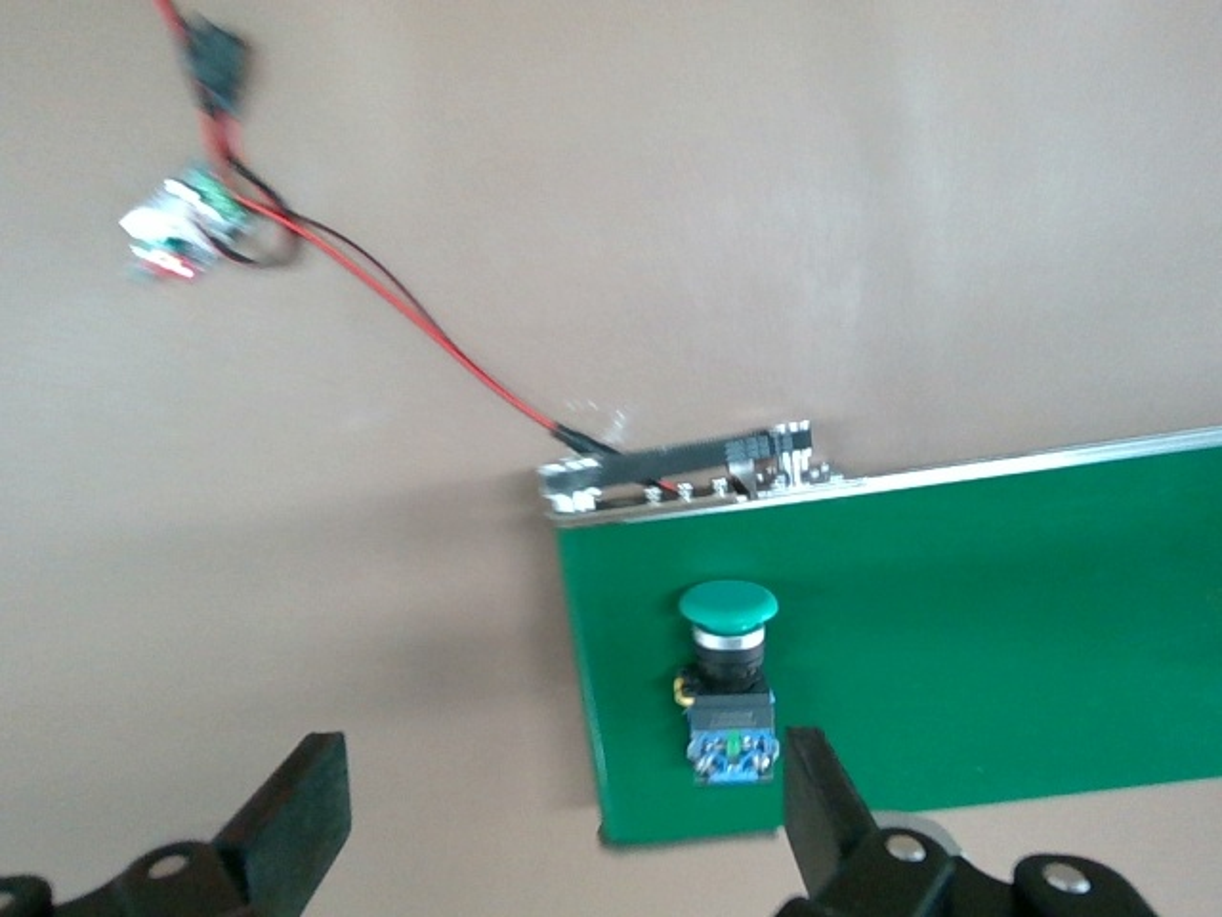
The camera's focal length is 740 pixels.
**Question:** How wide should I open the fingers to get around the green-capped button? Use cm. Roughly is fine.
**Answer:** 2 centimeters

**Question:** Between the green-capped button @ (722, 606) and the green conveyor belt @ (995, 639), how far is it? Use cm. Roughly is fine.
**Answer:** 12 centimeters

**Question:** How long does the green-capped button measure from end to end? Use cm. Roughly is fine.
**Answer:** 4 centimeters

